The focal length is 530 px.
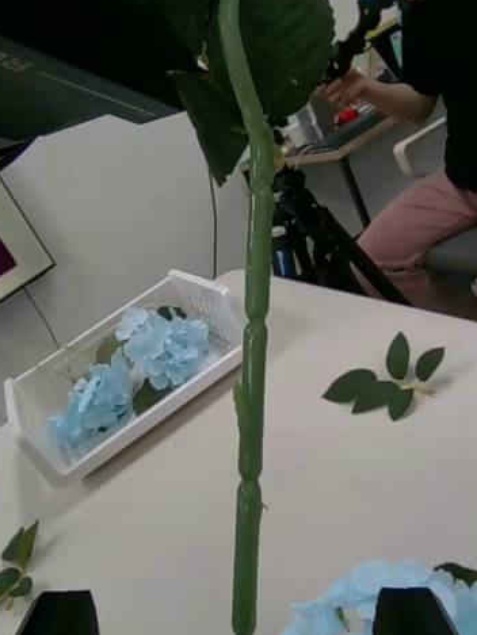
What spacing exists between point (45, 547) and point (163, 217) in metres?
2.032

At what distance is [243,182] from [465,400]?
225.3 centimetres

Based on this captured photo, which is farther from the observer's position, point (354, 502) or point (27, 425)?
point (27, 425)

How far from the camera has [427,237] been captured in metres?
1.504

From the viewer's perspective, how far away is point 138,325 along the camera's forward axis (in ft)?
2.703

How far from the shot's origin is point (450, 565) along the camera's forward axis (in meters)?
0.394

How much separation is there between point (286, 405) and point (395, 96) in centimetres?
105.8

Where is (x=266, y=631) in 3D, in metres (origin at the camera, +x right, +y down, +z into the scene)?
(0.023, 0.258, 0.424)

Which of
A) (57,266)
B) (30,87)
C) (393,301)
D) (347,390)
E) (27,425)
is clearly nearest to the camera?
(30,87)

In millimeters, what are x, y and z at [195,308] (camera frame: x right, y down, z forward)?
(-76, -16, 941)

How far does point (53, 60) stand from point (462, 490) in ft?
1.480

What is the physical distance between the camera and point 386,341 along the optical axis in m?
0.699

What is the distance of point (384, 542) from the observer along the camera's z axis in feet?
1.466

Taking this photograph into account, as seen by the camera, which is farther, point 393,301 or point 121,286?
point 121,286

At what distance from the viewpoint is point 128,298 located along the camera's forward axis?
2.555 m

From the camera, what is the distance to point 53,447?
2.552 feet

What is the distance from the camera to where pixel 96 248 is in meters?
2.439

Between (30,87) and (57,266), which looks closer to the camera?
(30,87)

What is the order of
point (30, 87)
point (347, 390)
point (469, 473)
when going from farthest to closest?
1. point (347, 390)
2. point (469, 473)
3. point (30, 87)

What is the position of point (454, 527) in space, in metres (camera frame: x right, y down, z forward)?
(0.176, 0.172, 0.430)

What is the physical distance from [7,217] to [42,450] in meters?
1.736

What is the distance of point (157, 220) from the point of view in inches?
99.57

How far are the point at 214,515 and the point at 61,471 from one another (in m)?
0.252
